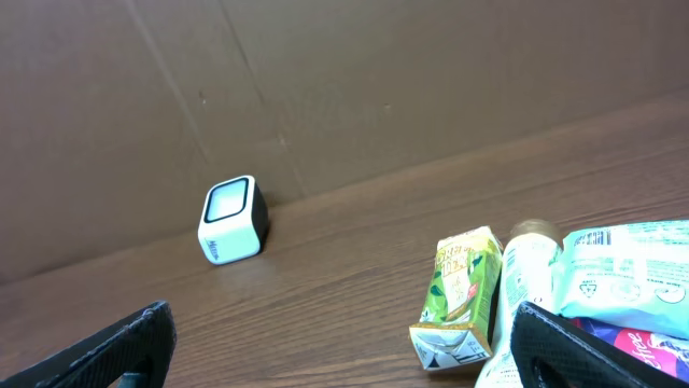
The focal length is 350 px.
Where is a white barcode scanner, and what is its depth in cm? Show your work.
Location: (233, 225)
Edge pixels: (198, 230), (267, 209)
Span in pixels = sqrt((267 - 198)^2 + (230 - 209)^2) = 72 px
Actual span ≈ 11.2 cm
Distance from the camera = focal length * actual span / span in pixels = 350 * 11.2 / 72 = 54.4 cm
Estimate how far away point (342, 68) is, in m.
0.556
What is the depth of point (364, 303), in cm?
36.3
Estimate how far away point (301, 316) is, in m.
0.377
